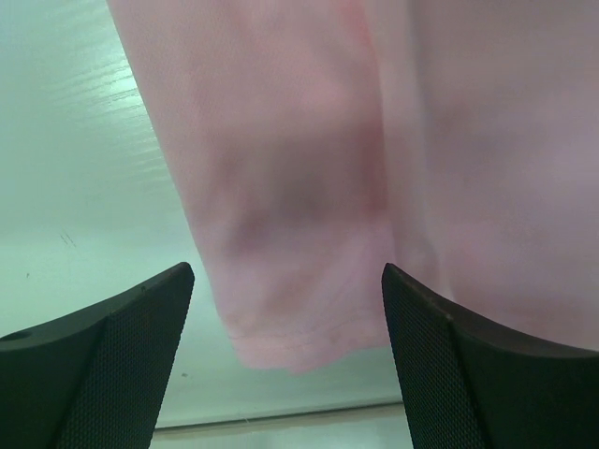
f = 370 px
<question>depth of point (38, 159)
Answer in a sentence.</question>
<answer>Measured from the camera, point (38, 159) is 175 millimetres away.</answer>
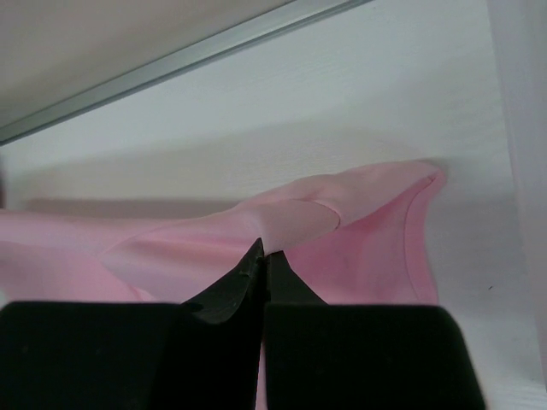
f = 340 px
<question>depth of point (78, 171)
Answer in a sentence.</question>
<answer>Measured from the camera, point (78, 171) is 446 millimetres away.</answer>
